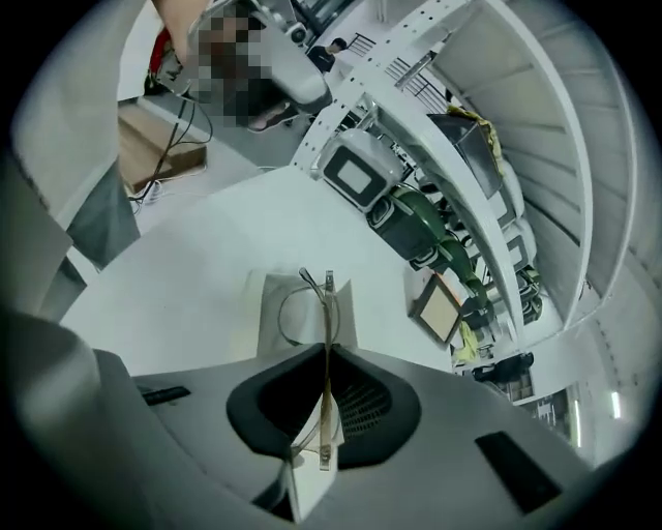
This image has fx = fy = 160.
Can you see whether the point at (453,234) or the case at (343,311) is farther from the camera? the point at (453,234)
Determine the distance from the case at (343,311) to the point at (318,185). Use cm. about 29.8 centimeters
Say whether the point at (372,168) sits closer to the lens than the point at (314,278) does. True or false? false
